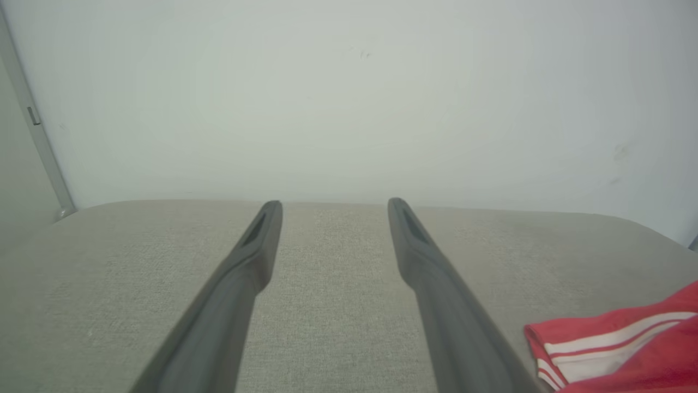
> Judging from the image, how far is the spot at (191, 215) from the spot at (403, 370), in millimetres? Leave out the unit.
355
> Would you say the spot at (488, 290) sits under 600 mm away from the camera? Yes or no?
Yes
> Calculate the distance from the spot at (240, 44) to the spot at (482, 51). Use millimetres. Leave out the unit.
481
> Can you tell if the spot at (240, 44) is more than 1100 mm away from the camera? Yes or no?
No
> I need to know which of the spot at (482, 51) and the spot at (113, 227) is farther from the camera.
spot at (482, 51)
